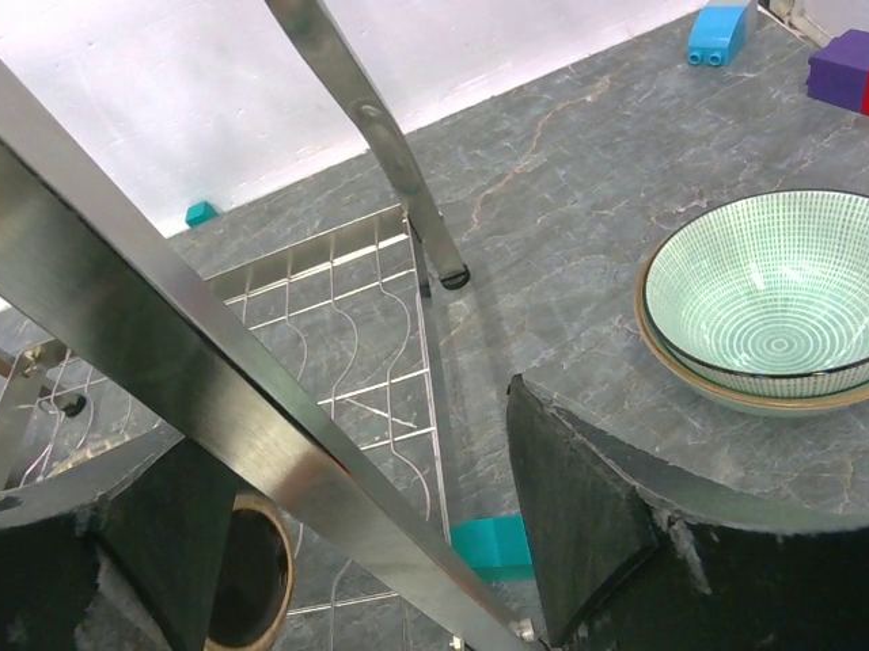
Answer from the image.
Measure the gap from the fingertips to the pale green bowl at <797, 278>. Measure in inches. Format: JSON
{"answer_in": 10.1}
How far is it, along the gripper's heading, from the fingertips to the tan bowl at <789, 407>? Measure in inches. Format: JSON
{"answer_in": 1.7}
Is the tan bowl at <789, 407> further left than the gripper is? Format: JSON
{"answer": false}
